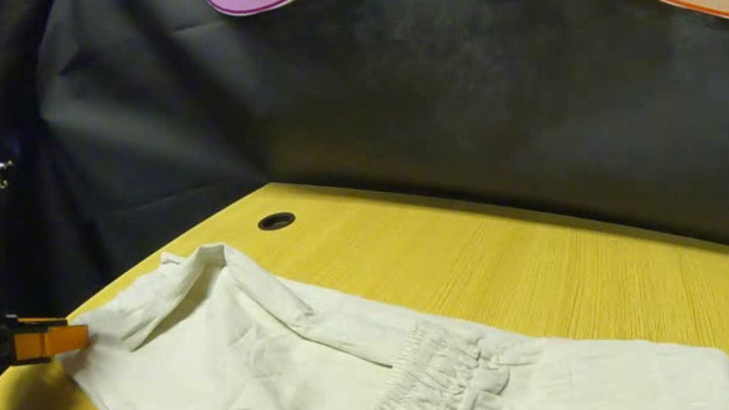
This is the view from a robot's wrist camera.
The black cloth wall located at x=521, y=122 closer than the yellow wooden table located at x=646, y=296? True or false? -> False.
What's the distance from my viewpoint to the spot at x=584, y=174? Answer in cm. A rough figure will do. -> 45 centimeters.
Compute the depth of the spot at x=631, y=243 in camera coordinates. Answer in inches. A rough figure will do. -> 17 inches.
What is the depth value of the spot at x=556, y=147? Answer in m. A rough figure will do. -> 0.45 meters.
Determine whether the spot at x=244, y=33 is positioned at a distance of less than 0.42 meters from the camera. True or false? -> False.
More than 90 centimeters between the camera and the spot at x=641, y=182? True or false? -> False.
